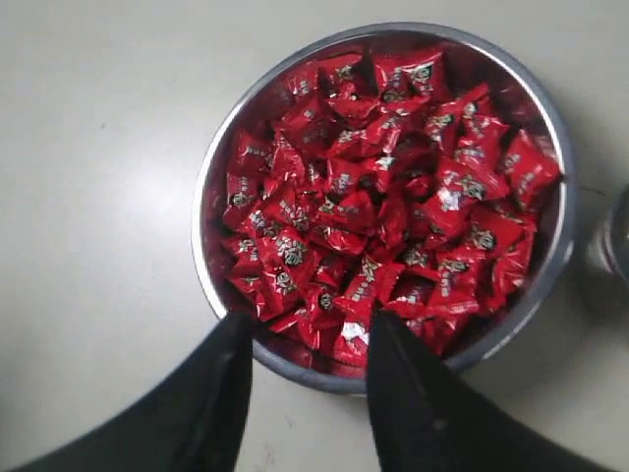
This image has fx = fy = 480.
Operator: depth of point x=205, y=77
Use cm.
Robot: 43 centimetres
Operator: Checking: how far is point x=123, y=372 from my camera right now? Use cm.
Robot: 35 centimetres
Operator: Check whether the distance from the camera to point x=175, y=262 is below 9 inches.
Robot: no
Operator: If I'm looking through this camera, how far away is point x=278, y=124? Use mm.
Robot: 353 millimetres
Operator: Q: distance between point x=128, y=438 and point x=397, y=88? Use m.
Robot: 0.30 metres
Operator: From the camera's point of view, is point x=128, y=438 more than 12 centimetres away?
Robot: no
